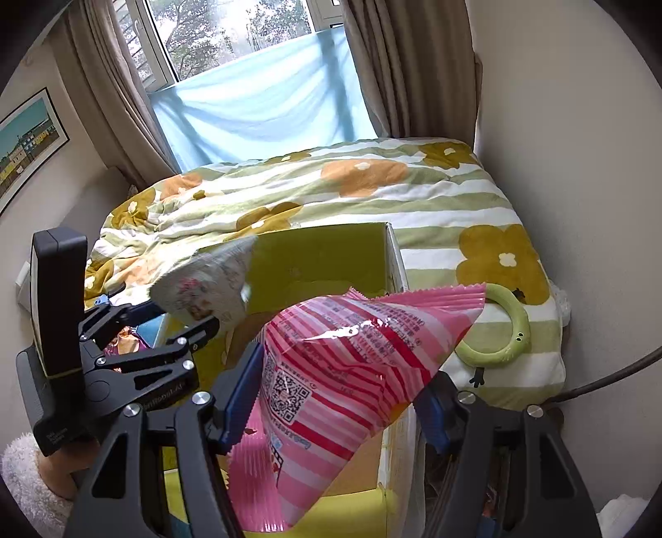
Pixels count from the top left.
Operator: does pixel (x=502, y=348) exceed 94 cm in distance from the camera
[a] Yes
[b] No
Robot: b
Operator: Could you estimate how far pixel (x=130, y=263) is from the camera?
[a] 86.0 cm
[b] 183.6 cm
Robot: a
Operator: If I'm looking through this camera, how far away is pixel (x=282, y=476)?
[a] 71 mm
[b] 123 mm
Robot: a
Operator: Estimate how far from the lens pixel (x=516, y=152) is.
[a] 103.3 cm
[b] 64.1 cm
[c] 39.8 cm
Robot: b
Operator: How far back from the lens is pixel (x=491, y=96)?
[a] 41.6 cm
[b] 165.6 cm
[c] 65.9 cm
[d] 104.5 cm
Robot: c
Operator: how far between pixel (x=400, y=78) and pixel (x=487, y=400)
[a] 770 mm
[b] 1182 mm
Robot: b
